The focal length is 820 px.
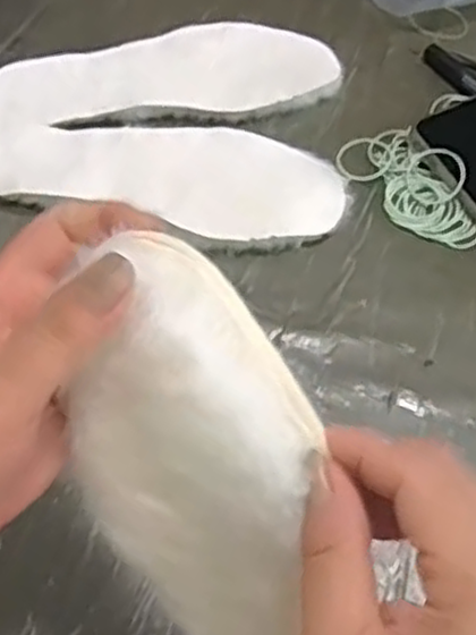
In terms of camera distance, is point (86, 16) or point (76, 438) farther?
point (86, 16)

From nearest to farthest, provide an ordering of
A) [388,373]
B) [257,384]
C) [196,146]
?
[257,384] < [388,373] < [196,146]

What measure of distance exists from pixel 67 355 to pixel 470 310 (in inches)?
14.31

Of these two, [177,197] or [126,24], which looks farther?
[126,24]

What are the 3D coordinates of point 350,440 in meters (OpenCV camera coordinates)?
(0.036, 0.039, 0.265)

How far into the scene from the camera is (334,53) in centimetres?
64.3

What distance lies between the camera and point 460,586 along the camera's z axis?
0.230 meters

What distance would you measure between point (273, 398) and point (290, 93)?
41.5 cm

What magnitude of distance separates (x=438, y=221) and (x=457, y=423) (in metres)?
0.148

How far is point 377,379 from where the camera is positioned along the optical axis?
20.65 inches

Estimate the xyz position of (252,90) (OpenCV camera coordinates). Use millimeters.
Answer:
(11, -176, 619)

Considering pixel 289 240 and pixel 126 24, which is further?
pixel 126 24

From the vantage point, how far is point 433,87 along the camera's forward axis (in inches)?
25.30

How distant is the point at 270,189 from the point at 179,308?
333 millimetres

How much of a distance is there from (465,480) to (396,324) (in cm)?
29.3

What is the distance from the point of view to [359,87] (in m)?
0.642

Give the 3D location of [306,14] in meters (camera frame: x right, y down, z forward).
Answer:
(0.060, -0.265, 0.691)

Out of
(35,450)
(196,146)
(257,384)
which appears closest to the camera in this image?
(257,384)

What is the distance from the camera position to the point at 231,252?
0.559 metres

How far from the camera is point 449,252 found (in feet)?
1.868

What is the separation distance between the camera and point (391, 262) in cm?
56.5

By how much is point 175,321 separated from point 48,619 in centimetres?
26.7

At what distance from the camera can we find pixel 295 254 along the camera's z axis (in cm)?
56.8
